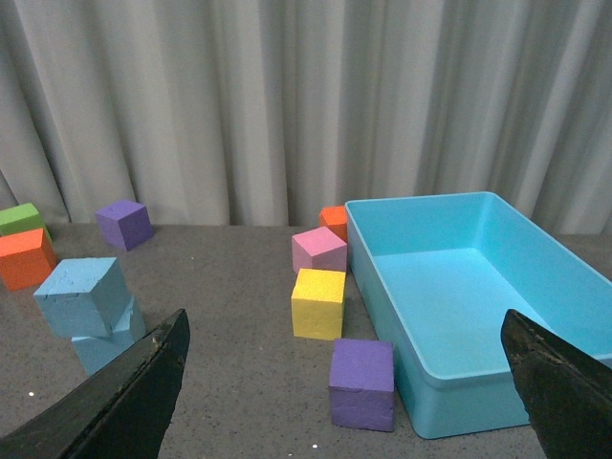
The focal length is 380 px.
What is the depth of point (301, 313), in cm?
44.7
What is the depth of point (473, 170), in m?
0.663
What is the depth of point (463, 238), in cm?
62.1
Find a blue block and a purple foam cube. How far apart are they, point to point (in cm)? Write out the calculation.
Blue block: pixel (83, 298), depth ≈ 35.9 cm
Purple foam cube: pixel (124, 224), depth ≈ 61.8 cm
Offset across the image ≈ 11.5 cm
Depth offset = 61.8 - 35.9 = 25.9 cm
Straight-line distance = sqrt(offset across the image^2 + depth offset^2) = sqrt(11.5^2 + 25.9^2) = 28.3 cm
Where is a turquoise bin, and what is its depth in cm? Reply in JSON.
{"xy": [443, 263], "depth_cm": 59.4}
